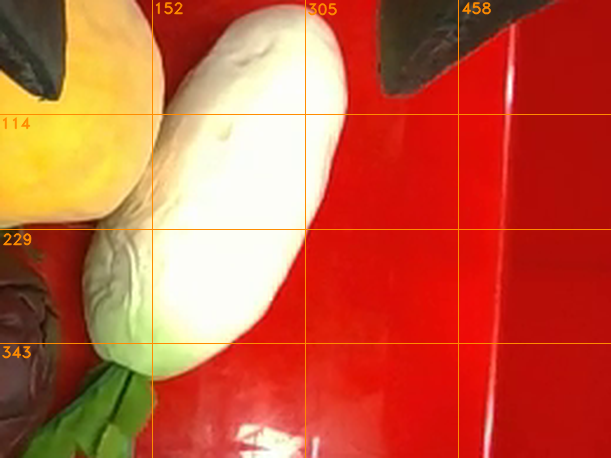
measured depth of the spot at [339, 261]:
34.1 centimetres
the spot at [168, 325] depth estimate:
25.4 centimetres
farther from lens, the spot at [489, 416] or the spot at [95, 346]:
the spot at [489, 416]
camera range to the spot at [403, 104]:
36.1 centimetres
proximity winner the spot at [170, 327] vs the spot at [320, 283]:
the spot at [170, 327]
